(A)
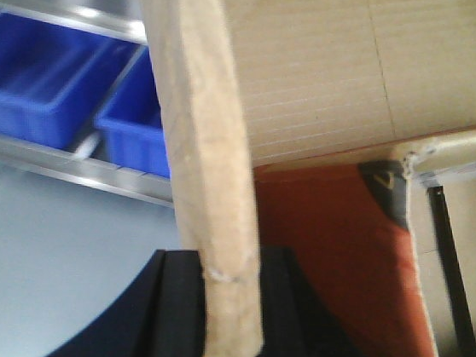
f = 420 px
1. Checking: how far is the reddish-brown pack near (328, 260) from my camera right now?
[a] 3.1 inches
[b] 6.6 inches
b
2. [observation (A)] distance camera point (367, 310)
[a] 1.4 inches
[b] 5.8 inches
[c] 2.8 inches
b
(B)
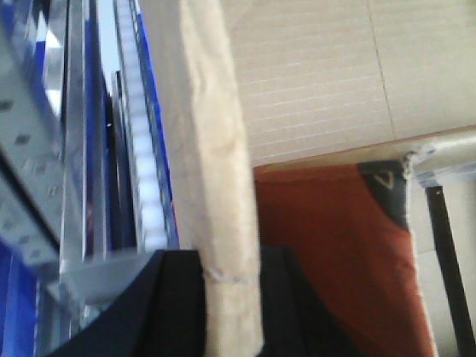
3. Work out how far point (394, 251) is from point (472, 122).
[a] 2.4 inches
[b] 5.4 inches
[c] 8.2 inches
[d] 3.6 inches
c
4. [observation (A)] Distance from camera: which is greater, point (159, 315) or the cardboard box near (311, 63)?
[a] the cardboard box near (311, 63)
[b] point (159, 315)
a
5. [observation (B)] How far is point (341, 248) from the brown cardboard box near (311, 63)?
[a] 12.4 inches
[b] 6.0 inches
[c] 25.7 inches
b
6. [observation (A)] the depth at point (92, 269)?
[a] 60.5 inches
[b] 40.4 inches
b
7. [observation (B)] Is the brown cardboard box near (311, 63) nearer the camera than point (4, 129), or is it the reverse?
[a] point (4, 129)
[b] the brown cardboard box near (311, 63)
b
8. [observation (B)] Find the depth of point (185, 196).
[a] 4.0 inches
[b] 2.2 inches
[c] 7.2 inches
a
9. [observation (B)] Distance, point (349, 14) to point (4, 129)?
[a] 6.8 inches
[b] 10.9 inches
b
